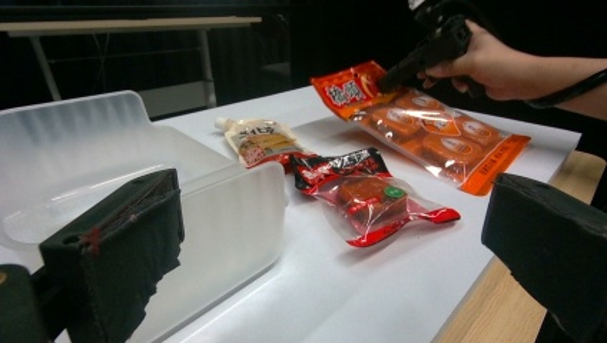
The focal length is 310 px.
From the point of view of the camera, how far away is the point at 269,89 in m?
2.754

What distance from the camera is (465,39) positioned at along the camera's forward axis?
381 millimetres

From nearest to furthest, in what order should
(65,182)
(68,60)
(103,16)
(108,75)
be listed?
(65,182)
(103,16)
(68,60)
(108,75)

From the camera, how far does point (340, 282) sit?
0.217 m

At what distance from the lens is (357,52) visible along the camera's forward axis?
1431 millimetres

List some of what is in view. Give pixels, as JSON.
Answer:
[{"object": "clear plastic box", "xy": [224, 229]}]

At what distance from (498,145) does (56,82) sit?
194.4cm

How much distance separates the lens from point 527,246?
76 mm

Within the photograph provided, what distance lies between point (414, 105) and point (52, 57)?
181.7 cm

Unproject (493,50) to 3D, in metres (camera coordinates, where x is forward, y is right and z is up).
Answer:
(0.378, 0.232, 0.149)

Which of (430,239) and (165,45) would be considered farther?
(165,45)

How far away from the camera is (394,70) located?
43.5cm

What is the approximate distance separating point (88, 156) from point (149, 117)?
1671mm

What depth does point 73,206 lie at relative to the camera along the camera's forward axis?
292mm

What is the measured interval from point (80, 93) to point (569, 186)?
2028 millimetres

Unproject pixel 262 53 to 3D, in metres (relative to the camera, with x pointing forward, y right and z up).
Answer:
(2.546, -0.336, 0.974)

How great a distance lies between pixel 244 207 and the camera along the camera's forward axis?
177 mm

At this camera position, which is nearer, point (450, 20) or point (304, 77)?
point (450, 20)
